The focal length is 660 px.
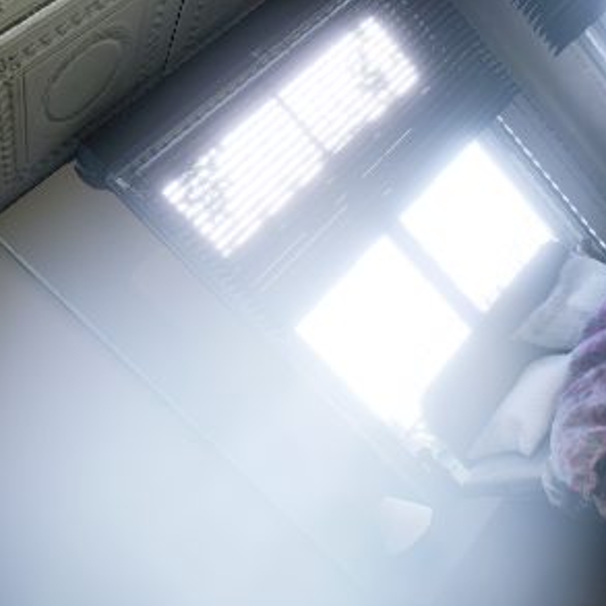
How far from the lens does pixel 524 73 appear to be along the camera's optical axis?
4217 mm

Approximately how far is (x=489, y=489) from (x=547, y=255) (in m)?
1.45

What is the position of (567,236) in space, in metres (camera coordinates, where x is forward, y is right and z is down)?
(4.04, 1.57, -0.36)

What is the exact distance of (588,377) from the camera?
269 cm

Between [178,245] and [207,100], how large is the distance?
73 centimetres

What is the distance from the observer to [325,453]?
3.04 meters

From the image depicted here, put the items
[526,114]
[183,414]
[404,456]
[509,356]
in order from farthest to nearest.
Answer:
[526,114] > [509,356] > [404,456] > [183,414]

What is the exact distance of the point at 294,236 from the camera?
3.05 m

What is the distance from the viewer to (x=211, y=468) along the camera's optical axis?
2823 millimetres

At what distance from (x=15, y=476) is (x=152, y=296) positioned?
0.94 metres

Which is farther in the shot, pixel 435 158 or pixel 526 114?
pixel 526 114

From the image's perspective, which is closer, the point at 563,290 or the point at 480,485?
the point at 480,485

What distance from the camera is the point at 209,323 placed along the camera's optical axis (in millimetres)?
3026

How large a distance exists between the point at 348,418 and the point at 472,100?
1.79 m

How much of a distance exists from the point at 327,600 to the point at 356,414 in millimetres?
879

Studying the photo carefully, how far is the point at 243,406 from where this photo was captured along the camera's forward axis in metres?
2.96

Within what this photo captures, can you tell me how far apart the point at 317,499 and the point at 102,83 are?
1.91 metres

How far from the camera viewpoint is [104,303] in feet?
9.46

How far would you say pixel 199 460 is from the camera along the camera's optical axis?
282 cm

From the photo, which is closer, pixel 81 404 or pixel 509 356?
pixel 81 404

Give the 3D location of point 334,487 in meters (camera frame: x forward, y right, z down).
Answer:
(3.00, 0.15, 0.88)

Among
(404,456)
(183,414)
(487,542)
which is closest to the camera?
(487,542)

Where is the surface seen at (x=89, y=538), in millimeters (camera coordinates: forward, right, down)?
(2557, -860, 960)
